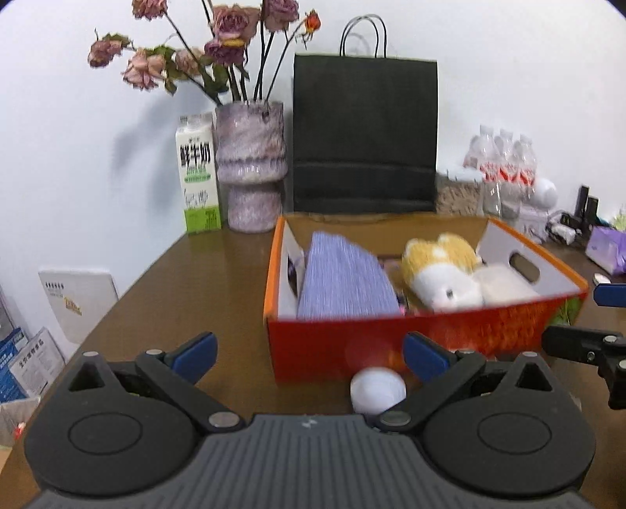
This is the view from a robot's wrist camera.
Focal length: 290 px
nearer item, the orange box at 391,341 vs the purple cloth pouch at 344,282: The orange box.
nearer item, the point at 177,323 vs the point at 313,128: The point at 177,323.
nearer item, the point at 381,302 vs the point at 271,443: The point at 271,443.
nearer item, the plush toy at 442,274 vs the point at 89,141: The plush toy at 442,274.
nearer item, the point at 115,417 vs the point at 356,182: The point at 115,417.
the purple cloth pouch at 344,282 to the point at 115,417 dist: 0.250 m.
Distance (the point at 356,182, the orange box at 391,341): 0.359 m.
